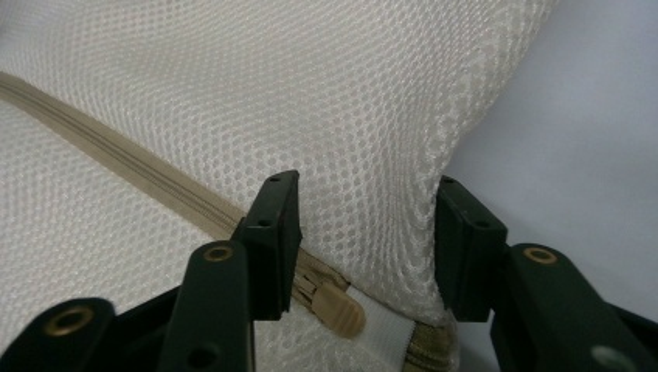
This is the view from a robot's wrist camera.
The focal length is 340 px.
The depth of the surface at (169, 196) is 0.136m.
The depth of the surface at (461, 293) is 0.073m.
The depth of the surface at (81, 234) is 0.146m.
The depth of the surface at (27, 306) is 0.136m.
The depth of the surface at (332, 264) is 0.107m.
The depth of the surface at (320, 324) is 0.099m.
The range from the camera to the surface at (514, 130) is 0.140m.
